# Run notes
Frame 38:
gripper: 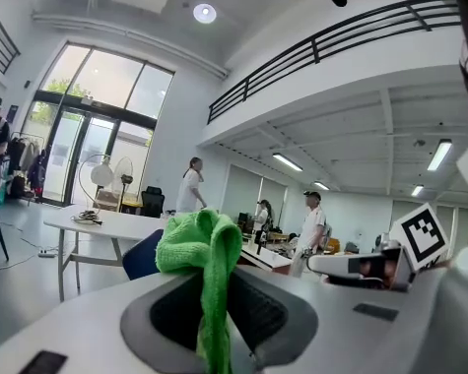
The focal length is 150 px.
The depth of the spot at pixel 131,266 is 54 cm.
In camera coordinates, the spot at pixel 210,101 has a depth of 414 cm.
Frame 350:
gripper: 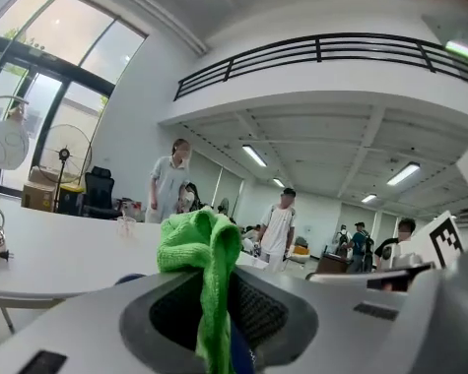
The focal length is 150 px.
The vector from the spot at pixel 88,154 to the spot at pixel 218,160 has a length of 368 cm.
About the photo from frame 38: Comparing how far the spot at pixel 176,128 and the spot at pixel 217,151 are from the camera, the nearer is the spot at pixel 176,128.
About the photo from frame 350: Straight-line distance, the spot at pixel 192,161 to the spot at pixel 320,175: 393 cm.
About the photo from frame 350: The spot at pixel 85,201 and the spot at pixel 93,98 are 221 cm apart.
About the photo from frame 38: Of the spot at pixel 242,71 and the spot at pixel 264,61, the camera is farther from the spot at pixel 242,71.
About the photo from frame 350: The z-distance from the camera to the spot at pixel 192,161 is 424 cm.
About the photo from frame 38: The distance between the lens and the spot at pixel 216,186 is 439 cm.
